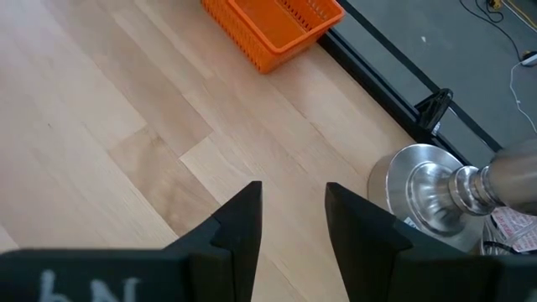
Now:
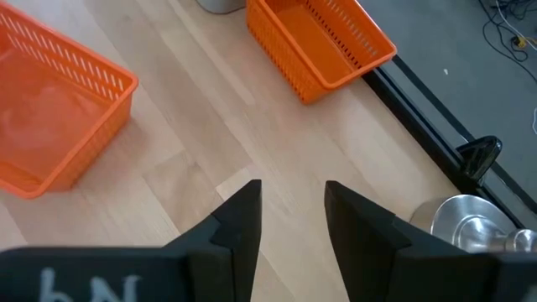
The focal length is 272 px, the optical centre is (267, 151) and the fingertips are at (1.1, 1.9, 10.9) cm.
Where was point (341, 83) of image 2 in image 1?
[290, 47]
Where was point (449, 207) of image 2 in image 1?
[403, 157]
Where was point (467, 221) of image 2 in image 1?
[420, 167]
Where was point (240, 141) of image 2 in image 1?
[200, 112]
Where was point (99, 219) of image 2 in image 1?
[66, 194]
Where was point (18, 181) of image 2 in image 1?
out of view
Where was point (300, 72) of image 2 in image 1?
[252, 41]
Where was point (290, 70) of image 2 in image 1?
[243, 41]
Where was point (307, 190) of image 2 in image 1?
[269, 154]
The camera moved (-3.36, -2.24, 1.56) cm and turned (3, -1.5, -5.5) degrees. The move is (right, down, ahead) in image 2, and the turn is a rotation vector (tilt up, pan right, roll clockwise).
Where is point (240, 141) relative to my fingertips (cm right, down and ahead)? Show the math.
Match in image 1: (200, 112)
Lens distortion: small
With the camera's turn undone = (200, 112) rotated by (-3, 1.5, 5.5) degrees = (211, 121)
Shift in x = 211 - 240 = -29 px
Pixels from centre = 211 - 267 = -56 px
Depth = (focal length * move right - pixels from centre * move ahead) / shift = (272 * (-3.36) - (-56) * 1.56) / (-29) = (-913.92 - (-87.36)) / (-29) = -826.56 / (-29) = 28.5 cm
Right of the camera = (x - centre x) * depth / focal length = (240 - 267) * 28.5 / 272 = -2.8 cm
Down from the camera = (y - centre y) * depth / focal length = (141 - 151) * 28.5 / 272 = -1.0 cm
Offset = (right, down, depth) - fingertips = (-2.8, -1.0, 28.5) - (1.1, 1.9, 10.9) = (-3.9, -2.9, 17.6) cm
Between the fingers? no
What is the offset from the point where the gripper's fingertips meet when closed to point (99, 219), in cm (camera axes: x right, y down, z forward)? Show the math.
Match in image 1: (66, 194)
Lens distortion: small
With the camera's turn undone = (66, 194) rotated by (-3, 1.5, 5.5) degrees = (71, 189)
Shift in y = 189 - 219 = -30 px
Pixels from centre = 189 - 151 = 38 px
Depth = (focal length * move down - pixels from centre * move ahead) / shift = (272 * (-2.24) - 38 * 1.56) / (-30) = (-609.28 - 59.28) / (-30) = -668.56 / (-30) = 22.3 cm
Right of the camera: about -14.0 cm
Down from the camera: about 5.7 cm
Offset = (right, down, depth) - fingertips = (-14.0, 5.7, 22.3) - (1.1, 1.9, 10.9) = (-15.1, 3.8, 11.4) cm
Between the fingers? no
